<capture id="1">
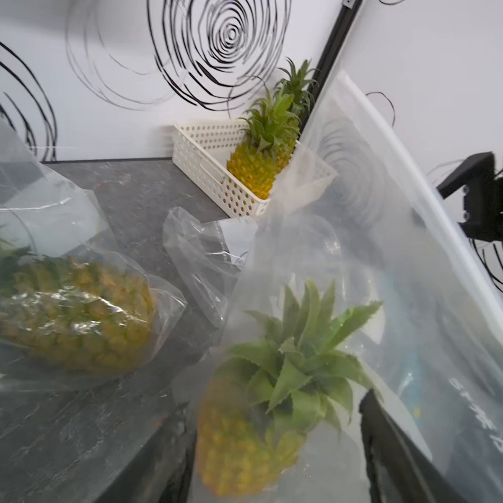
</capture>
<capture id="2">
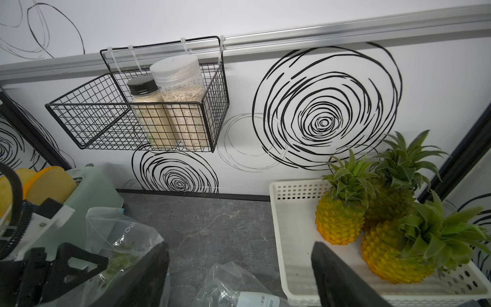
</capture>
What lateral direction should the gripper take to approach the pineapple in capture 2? right
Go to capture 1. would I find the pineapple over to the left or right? left
